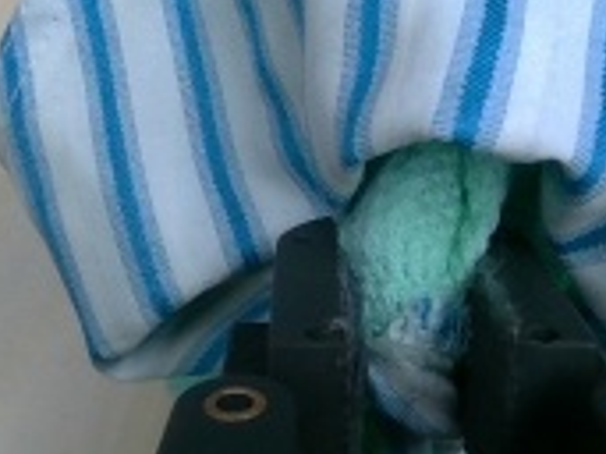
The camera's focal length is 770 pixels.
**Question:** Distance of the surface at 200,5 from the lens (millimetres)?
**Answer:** Approx. 97mm.

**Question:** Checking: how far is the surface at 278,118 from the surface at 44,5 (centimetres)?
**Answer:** Approx. 3.3cm.

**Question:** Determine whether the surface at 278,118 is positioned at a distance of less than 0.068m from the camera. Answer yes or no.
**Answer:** No.

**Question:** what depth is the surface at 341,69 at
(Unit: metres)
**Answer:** Approx. 0.083m.

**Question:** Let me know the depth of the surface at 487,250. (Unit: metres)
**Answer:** Approx. 0.095m.

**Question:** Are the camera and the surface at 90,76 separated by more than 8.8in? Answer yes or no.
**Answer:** No.

